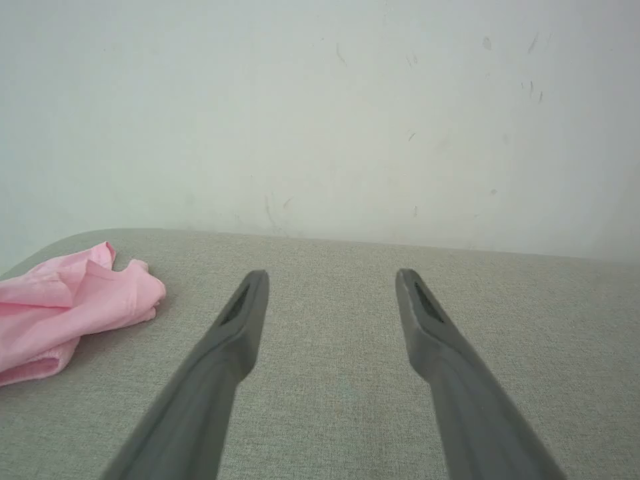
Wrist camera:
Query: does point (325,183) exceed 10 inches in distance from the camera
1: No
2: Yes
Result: 2
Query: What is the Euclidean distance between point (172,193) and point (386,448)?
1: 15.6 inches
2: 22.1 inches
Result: 2
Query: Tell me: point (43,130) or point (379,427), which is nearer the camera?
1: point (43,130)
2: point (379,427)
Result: 2
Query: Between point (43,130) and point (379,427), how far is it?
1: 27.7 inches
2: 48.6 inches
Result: 1
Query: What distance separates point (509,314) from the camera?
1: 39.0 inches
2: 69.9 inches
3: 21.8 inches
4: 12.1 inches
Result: 4
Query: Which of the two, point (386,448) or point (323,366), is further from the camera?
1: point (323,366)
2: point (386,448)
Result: 1
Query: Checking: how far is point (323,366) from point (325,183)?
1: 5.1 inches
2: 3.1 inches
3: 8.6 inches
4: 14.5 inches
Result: 4
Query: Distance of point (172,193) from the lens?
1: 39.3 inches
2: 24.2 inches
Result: 2
